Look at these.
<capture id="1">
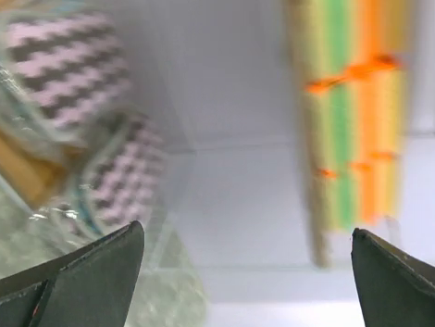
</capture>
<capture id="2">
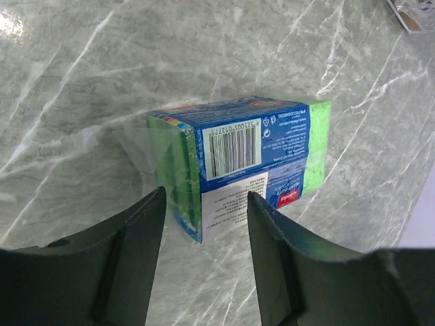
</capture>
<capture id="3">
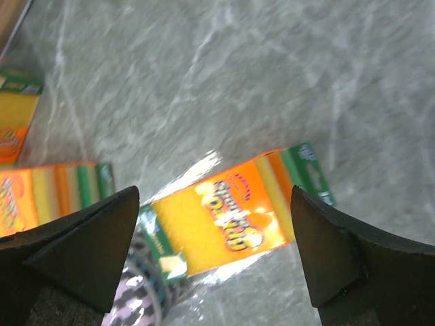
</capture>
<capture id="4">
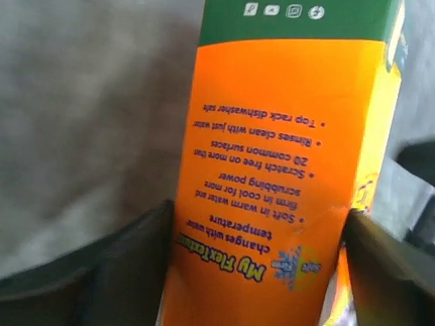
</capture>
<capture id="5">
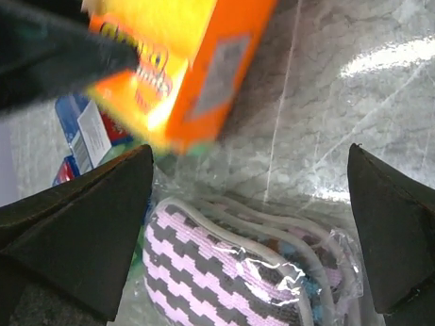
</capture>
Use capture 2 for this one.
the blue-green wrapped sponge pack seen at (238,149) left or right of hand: right
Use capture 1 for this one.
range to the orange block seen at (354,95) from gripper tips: 6 in
